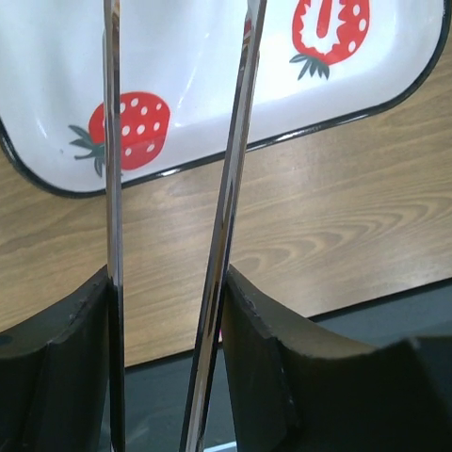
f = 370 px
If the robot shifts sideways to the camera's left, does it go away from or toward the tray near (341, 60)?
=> Away from
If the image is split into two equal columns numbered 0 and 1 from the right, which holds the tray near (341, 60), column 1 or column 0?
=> Column 0
